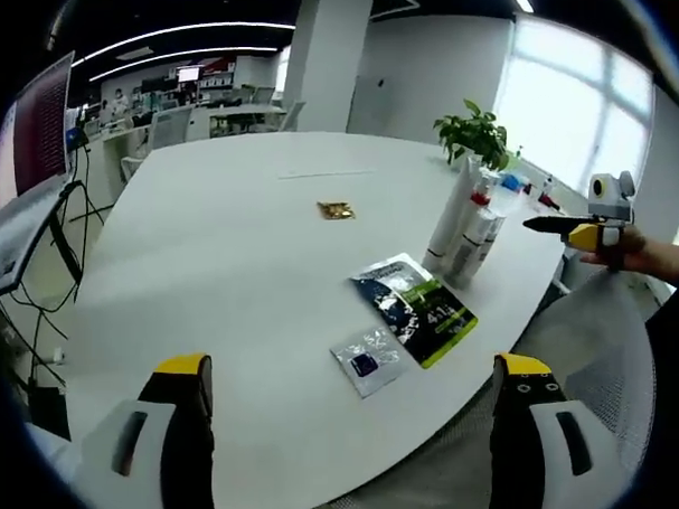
Does the gold wrapper at <336, 210> lie beyond 30 cm of the camera? (yes/no)
yes

Does point <403, 308> lie beyond 10 cm of the camera? (yes/no)
yes

Does the small silvery sachet at <368, 363> lie beyond 41 cm of the camera? (yes/no)
no

Does the tall white tube at <450, 215> lie beyond 60 cm of the camera? (yes/no)
no

Does point <528, 209> lie beyond 40 cm of the camera? (yes/no)
yes

Does the potted plant at <475, 133> lie beyond 200 cm of the camera? (yes/no)
no

